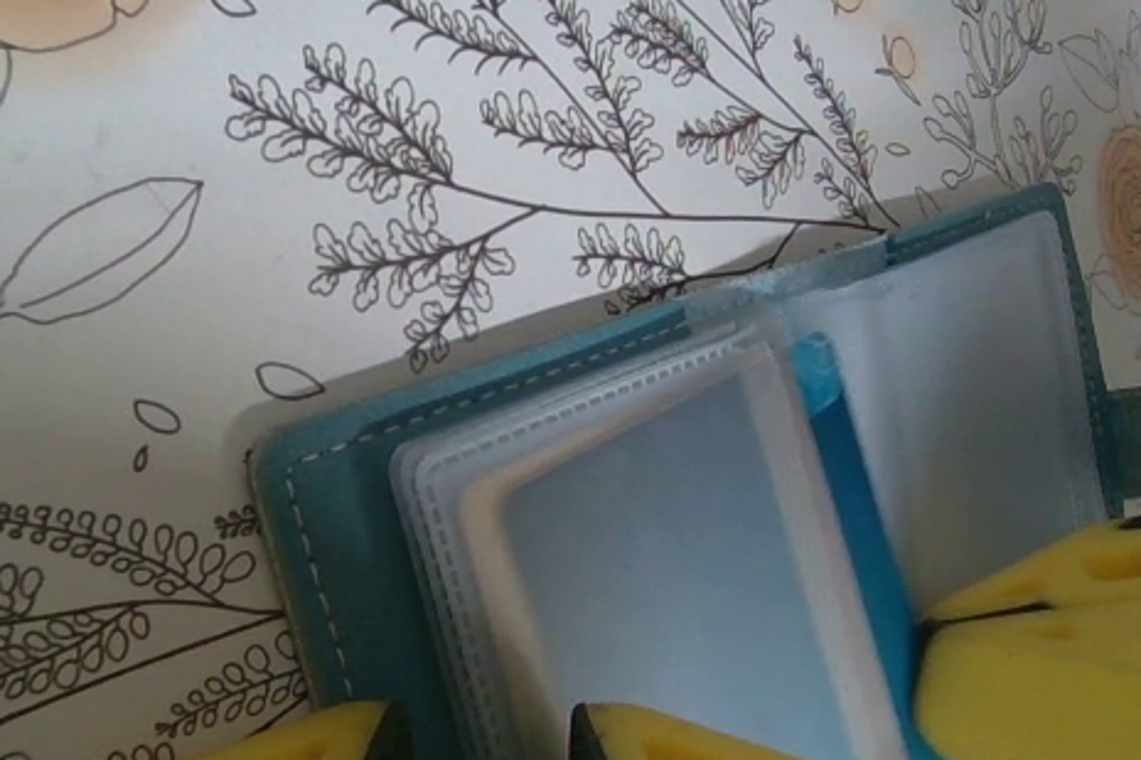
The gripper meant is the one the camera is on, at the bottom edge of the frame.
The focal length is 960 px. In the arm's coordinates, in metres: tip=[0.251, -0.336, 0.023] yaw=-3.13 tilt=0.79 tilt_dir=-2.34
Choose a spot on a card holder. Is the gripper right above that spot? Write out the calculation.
Card holder: pixel (318, 542)
Spot straight below the gripper: (471, 740)
Gap right in the image ~ -0.016 m
Gap up in the image ~ 0.020 m
Image right, in the arm's axes = (cos(yaw), sin(yaw)) = (cos(-3.13), sin(-3.13)) = (-1.000, -0.012)
Image up, in the arm's axes = (-sin(yaw), cos(yaw)) = (0.012, -1.000)
Move = gap right * image right + gap up * image up = -0.016 * (-1.000, -0.012) + 0.020 * (0.012, -1.000) = (0.016, -0.020) m
New position = tip + move = (0.251, -0.336) + (0.016, -0.020) = (0.267, -0.356) m
Length of the move = sqrt(0.016**2 + (-0.020)**2) = 0.026 m
Lined up (within 0.02 m)? 0.026 >= 0.02, so no
